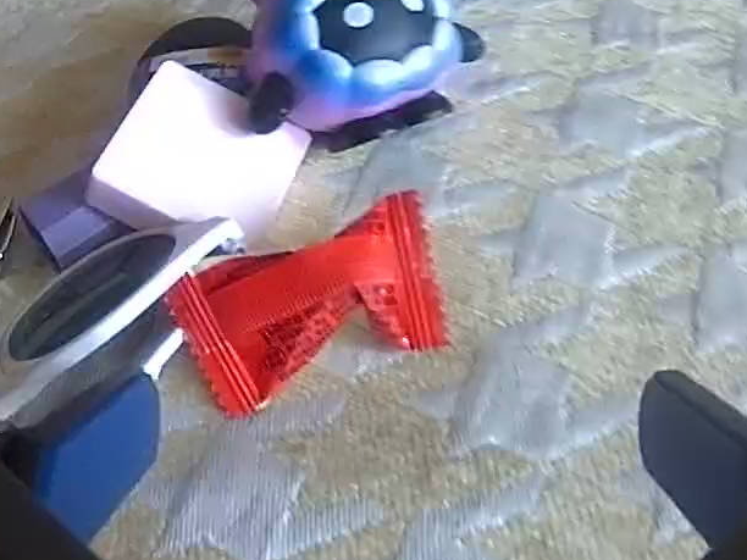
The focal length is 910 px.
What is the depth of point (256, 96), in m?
0.214
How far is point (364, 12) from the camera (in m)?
0.207
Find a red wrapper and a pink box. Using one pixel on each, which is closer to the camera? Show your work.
Red wrapper: at (320, 300), depth ~ 18.1 cm
Pink box: at (197, 155), depth ~ 20.5 cm
Depths: 18.1 < 20.5
Answer: red wrapper
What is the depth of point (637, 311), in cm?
19.7
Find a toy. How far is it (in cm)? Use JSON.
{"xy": [355, 45], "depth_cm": 20.6}
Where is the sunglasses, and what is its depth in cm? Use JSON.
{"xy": [98, 300], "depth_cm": 17.3}
